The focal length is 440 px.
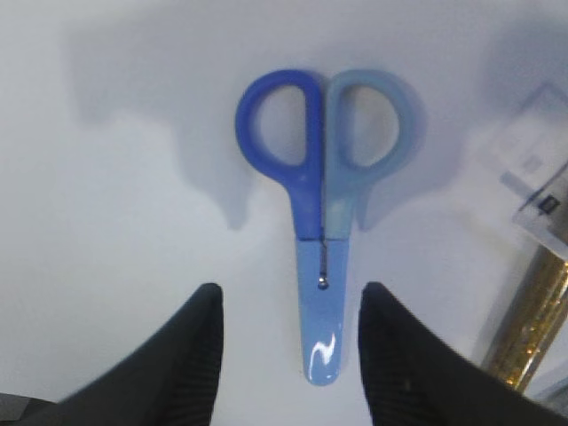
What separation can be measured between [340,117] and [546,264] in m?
0.087

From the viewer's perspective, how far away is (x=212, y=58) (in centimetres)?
12.8

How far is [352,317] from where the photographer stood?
0.549ft

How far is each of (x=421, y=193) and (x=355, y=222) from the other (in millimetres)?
24

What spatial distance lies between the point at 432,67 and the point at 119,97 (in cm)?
9.4

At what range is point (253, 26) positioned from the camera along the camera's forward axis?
0.124m

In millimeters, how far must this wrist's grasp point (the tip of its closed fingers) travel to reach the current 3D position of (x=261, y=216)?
40

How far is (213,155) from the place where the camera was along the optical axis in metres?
0.141

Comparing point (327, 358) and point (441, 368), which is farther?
point (327, 358)

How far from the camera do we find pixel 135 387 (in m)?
0.072

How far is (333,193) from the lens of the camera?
13.7 cm

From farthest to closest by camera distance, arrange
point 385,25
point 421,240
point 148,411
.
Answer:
point 421,240 > point 385,25 > point 148,411

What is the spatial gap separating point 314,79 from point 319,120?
0.46 inches

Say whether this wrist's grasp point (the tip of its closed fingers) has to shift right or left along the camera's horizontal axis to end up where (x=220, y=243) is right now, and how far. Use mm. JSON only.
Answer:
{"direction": "left", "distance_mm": 25}

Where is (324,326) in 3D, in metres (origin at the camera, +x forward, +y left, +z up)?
(0.160, -0.015, -0.047)

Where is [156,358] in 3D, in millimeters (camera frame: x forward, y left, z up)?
(81, 24, -30)

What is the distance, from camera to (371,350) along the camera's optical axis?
106 mm

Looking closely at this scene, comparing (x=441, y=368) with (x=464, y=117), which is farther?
(x=464, y=117)

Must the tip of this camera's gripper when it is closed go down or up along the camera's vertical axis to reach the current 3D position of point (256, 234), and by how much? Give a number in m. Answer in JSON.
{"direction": "up", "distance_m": 0.019}

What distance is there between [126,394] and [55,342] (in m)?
0.129

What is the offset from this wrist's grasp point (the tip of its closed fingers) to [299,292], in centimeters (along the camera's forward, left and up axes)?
(3.5, -0.3, -0.2)

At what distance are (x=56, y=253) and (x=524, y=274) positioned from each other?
16.8 cm

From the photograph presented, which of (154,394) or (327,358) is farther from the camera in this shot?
(327,358)

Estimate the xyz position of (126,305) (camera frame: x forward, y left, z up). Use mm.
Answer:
(168, 60, -41)

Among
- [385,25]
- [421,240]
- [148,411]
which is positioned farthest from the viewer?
[421,240]

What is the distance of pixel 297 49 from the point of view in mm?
127

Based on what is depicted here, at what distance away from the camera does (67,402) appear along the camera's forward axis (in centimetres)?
6.7
